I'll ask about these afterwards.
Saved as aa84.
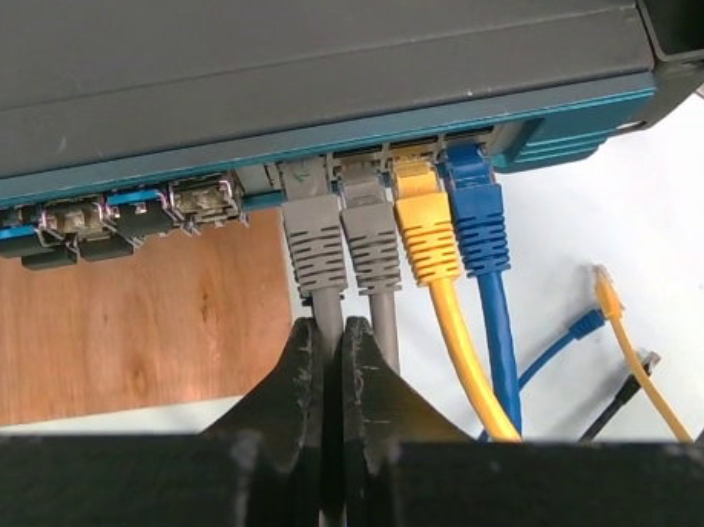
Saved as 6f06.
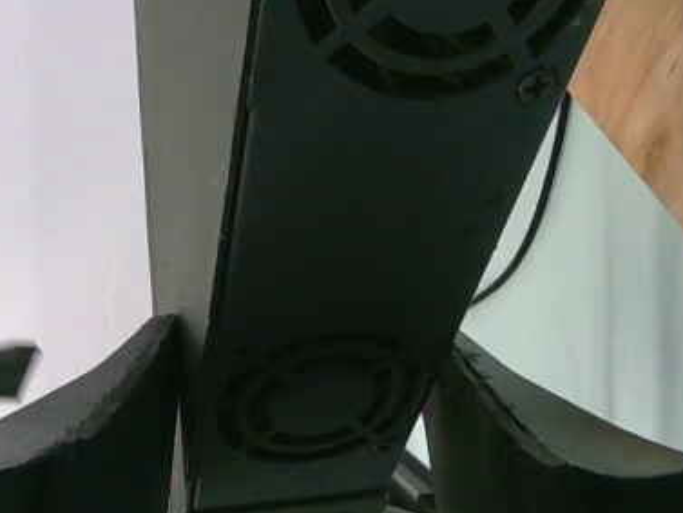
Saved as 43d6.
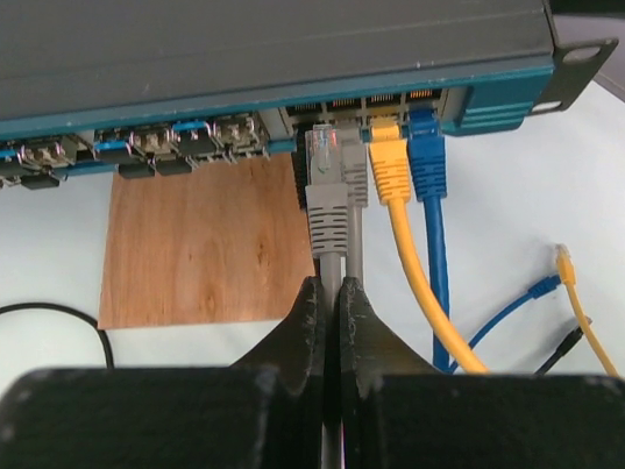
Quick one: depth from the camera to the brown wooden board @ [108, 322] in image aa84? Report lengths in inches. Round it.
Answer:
approx. 17 inches
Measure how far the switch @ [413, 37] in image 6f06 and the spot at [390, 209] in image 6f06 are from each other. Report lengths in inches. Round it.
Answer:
approx. 1 inch
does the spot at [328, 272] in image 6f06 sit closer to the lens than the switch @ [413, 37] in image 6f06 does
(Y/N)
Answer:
N
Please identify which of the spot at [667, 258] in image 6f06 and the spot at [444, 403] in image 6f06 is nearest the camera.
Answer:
the spot at [444, 403] in image 6f06
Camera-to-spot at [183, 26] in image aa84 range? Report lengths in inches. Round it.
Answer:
approx. 5 inches
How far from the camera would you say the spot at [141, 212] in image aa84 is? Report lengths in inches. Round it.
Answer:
approx. 5 inches
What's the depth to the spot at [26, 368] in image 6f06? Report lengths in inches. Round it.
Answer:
approx. 14 inches
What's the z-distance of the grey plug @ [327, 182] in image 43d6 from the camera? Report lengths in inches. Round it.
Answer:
approx. 6 inches
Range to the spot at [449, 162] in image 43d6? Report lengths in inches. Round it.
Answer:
approx. 18 inches
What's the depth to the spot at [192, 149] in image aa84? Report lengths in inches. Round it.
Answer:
approx. 5 inches
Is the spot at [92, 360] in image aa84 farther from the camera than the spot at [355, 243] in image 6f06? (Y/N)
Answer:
Y
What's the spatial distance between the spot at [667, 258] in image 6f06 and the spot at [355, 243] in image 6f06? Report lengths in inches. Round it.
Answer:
approx. 15 inches
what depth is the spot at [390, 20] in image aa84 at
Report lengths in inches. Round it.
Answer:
approx. 5 inches
